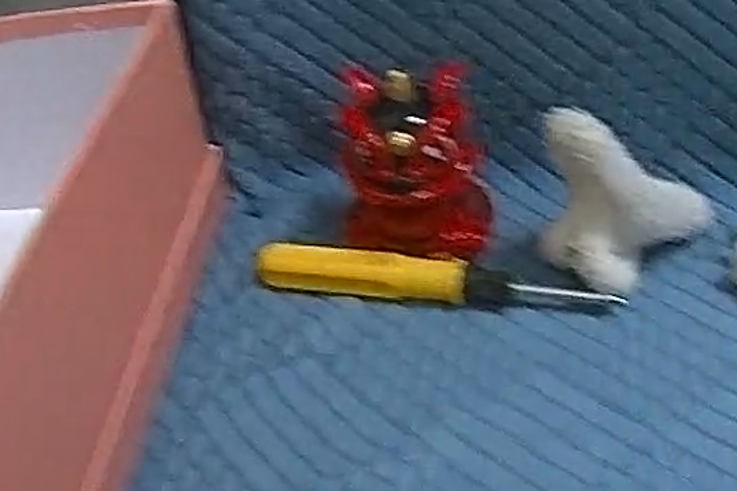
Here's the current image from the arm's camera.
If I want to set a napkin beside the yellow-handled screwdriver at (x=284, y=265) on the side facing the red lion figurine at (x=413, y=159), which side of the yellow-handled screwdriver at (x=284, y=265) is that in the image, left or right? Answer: right
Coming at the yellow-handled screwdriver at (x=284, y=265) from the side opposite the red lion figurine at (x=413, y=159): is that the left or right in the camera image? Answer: left
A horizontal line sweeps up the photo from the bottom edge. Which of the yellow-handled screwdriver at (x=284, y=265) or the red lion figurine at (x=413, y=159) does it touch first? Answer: the yellow-handled screwdriver
